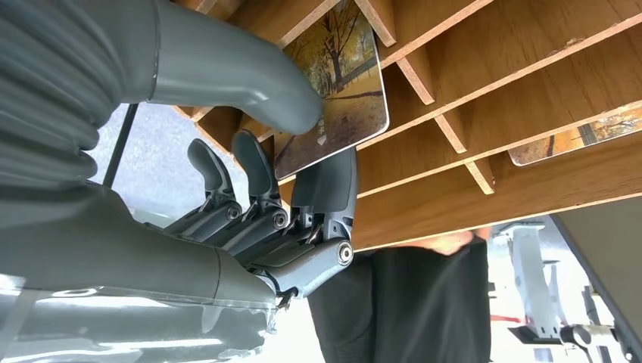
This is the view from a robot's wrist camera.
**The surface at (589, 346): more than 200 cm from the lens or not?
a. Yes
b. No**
b.

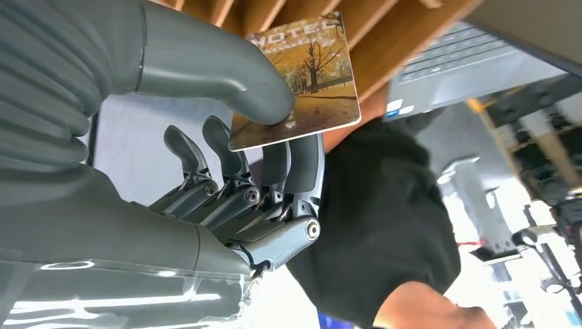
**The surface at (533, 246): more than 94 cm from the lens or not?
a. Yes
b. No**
a.

